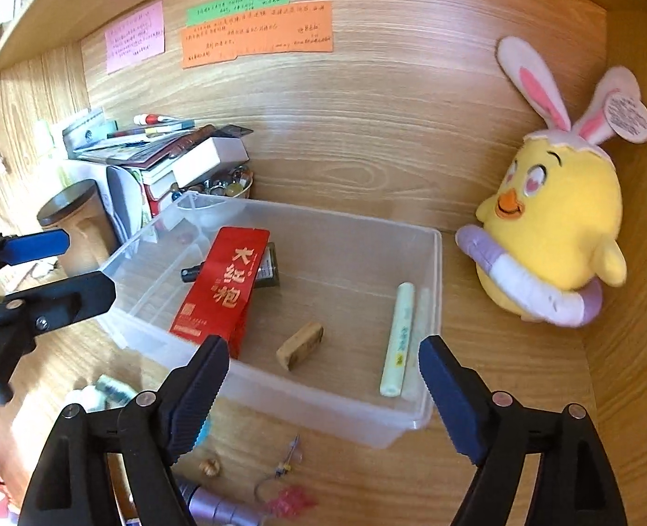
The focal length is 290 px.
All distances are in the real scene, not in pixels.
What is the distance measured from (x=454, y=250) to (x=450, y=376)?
27.3 cm

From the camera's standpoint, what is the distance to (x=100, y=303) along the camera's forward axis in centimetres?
9.4

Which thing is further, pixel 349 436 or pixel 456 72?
pixel 456 72

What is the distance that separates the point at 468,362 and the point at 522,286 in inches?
3.11

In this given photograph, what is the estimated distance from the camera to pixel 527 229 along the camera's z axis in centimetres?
18.2

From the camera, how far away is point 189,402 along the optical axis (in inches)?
2.77

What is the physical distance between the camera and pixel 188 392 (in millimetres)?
71

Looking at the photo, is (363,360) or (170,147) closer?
(363,360)

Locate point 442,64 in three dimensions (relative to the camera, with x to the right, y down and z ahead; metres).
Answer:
(0.123, -0.205, 0.228)

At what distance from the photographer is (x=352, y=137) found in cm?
31.2

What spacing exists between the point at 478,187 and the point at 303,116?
225 mm

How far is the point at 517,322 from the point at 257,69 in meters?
0.398

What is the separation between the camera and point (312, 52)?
256 mm

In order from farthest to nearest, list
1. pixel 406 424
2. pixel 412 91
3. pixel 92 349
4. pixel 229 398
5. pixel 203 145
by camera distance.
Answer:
pixel 203 145
pixel 412 91
pixel 92 349
pixel 229 398
pixel 406 424

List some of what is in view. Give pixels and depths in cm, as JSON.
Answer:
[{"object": "pale green stick", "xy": [398, 339], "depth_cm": 21.4}, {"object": "tan block", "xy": [301, 337], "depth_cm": 20.3}]

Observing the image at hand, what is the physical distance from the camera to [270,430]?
17.4 cm

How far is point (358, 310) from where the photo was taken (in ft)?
0.838

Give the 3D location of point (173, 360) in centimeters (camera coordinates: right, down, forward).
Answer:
(-10.4, 6.7, 17.3)
